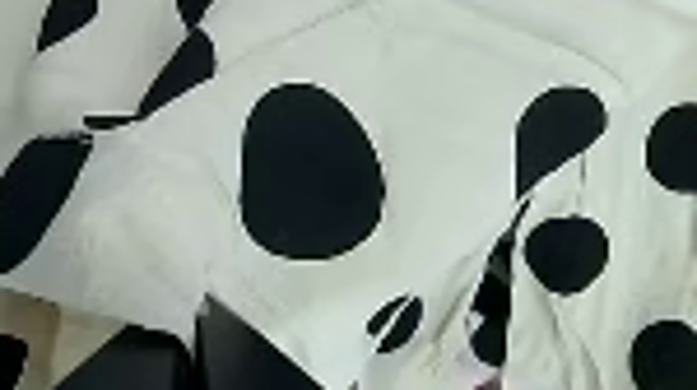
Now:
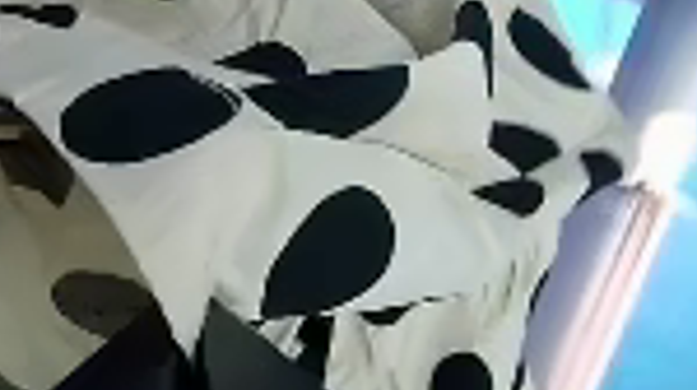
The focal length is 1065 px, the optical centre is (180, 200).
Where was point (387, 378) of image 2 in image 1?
[579, 351]
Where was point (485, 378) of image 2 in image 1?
out of view
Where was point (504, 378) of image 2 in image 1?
out of view
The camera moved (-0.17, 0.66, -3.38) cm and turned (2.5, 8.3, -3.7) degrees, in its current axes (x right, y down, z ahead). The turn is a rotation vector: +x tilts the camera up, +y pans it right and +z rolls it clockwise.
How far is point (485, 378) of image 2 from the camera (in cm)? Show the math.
Same point in image 1: out of view, so can't triangulate
Depth ≈ 41.8 cm
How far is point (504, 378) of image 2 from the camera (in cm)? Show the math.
Same point in image 1: out of view, so can't triangulate
Depth ≈ 41.9 cm
